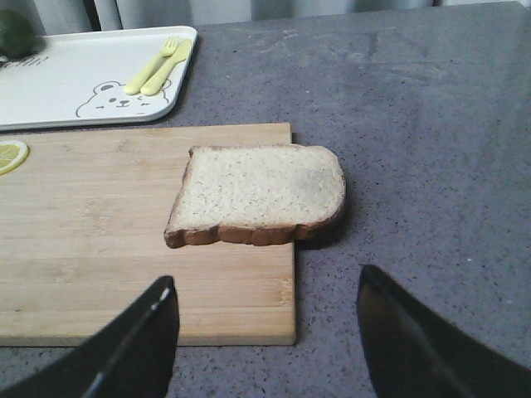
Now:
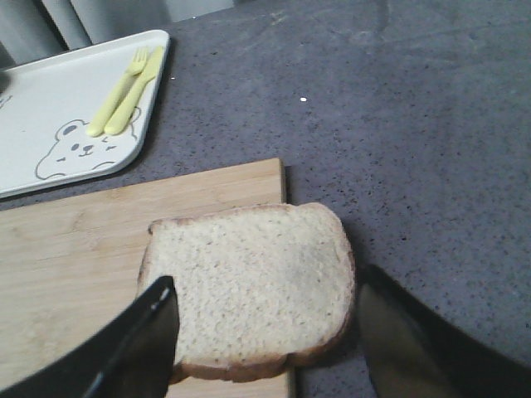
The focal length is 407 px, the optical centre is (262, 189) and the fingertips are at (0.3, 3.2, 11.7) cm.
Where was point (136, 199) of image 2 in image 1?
[172, 136]
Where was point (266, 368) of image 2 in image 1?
[281, 232]
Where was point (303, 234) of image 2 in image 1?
[309, 163]
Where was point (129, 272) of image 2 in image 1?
[168, 180]
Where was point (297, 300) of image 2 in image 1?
[304, 198]
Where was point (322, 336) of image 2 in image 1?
[321, 217]
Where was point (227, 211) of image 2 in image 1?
[253, 145]
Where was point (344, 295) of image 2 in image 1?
[337, 197]
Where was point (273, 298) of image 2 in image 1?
[287, 196]
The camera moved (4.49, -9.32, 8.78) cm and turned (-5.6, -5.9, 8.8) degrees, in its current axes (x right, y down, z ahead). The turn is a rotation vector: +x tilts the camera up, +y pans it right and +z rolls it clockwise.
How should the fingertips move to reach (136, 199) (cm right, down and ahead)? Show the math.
In image 1: (172, 136)
Lens distortion: small
Corrected for the turn = (172, 136) rotated by (5.6, 5.9, -8.8) degrees = (204, 108)
Shift in y = 108 - 199 = -91 px
Pixels from centre = 108 - 189 = -81 px
Depth = (focal length * move down - pixels from centre * move ahead) / shift = (407 * (-9.32) - (-81) * 8.78) / (-91) = (-3793.24 - (-711.18)) / (-91) = -3082.06 / (-91) = 33.9 cm
Right of the camera = (x - centre x) * depth / focal length = (136 - 262) * 33.9 / 407 = -10.5 cm
Down from the camera = (y - centre y) * depth / focal length = (199 - 189) * 33.9 / 407 = 0.8 cm
Offset = (right, down, depth) - fingertips = (-10.5, 0.8, 33.9) - (0.3, 3.2, 11.7) = (-10.8, -2.4, 22.2) cm
Would the fingertips close on that exact spot? no
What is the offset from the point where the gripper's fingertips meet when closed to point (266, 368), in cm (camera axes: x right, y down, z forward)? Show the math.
In image 1: (281, 232)
Lens distortion: small
Corrected for the turn = (281, 232) rotated by (5.6, 5.9, -8.8) degrees = (326, 186)
Shift in y = 186 - 368 = -182 px
Pixels from centre = 186 - 189 = -3 px
Depth = (focal length * move down - pixels from centre * move ahead) / shift = (407 * (-9.32) - (-3) * 8.78) / (-182) = (-3793.24 - (-26.34)) / (-182) = -3766.9 / (-182) = 20.7 cm
Right of the camera = (x - centre x) * depth / focal length = (266 - 262) * 20.7 / 407 = 0.2 cm
Down from the camera = (y - centre y) * depth / focal length = (368 - 189) * 20.7 / 407 = 9.1 cm
Offset = (right, down, depth) - fingertips = (0.2, 9.1, 20.7) - (0.3, 3.2, 11.7) = (-0.1, 5.9, 9.0) cm
Would the fingertips close on that exact spot? no
